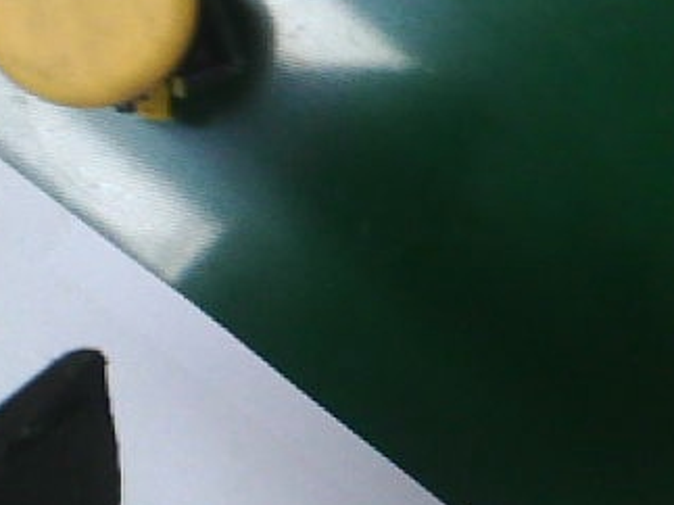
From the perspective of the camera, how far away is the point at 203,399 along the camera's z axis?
33.1 cm

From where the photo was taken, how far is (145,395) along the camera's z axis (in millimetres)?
331

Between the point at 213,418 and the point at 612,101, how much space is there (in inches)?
6.39

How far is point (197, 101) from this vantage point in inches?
9.70

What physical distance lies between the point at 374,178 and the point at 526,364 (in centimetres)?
5.9

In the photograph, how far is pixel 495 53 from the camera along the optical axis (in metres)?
0.24

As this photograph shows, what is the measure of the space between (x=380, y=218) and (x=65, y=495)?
0.505ft

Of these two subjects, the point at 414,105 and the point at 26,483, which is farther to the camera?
the point at 414,105

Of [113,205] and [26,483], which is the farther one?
[113,205]

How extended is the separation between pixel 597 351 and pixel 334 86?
0.09 metres

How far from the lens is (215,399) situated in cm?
33.1

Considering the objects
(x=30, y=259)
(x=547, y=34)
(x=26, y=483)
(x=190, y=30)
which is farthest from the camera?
(x=30, y=259)

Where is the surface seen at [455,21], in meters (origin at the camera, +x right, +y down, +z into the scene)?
(0.028, -0.055, 0.241)

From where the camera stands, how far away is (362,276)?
0.25 m

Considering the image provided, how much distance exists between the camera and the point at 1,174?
32.4 cm

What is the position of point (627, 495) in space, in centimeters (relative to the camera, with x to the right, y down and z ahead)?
(7.2, 6.0, 25.8)

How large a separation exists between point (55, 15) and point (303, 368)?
0.373 ft

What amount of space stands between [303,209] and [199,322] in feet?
0.30

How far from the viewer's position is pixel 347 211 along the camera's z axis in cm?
24.9

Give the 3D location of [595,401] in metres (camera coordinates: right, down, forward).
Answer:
(0.064, 0.037, 0.254)

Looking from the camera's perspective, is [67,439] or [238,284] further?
[238,284]

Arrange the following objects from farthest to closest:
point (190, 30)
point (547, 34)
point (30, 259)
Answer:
point (30, 259)
point (547, 34)
point (190, 30)

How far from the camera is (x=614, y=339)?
25.2cm
